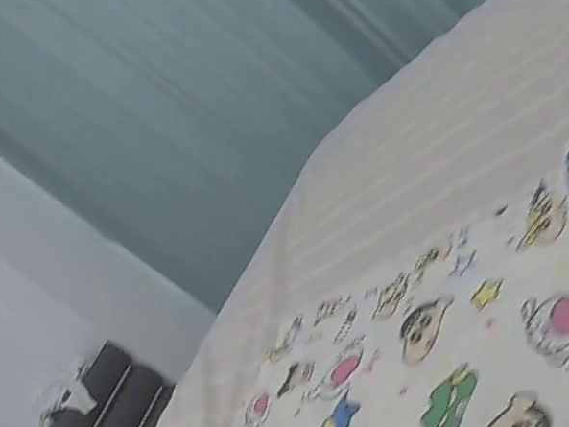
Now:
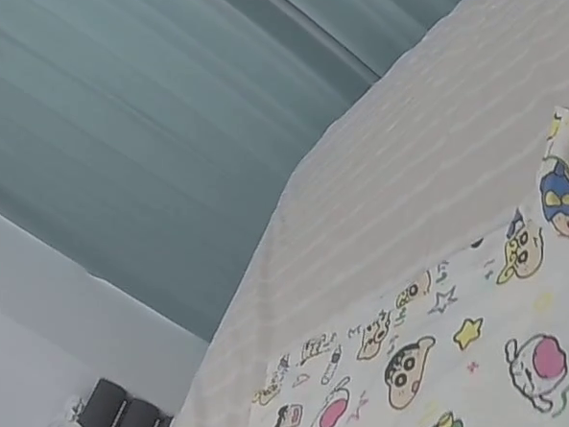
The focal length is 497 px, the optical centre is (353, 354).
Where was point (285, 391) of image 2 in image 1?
[297, 350]
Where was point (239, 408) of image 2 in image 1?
[248, 366]
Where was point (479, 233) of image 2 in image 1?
[502, 203]
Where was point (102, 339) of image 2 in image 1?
[111, 302]
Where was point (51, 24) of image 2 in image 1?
out of view
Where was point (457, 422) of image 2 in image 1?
[471, 375]
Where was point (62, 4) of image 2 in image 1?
out of view
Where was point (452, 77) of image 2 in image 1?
[483, 61]
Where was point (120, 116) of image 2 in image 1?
[146, 80]
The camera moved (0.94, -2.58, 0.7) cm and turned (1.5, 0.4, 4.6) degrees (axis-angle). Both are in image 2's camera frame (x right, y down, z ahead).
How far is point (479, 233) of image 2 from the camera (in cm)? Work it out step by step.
In image 1: (502, 203)
Lens distortion: too large to triangulate
Estimated depth ≈ 38.7 cm
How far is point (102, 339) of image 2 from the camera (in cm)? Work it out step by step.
In image 1: (111, 302)
Lens distortion: too large to triangulate
Estimated depth ≈ 221.3 cm
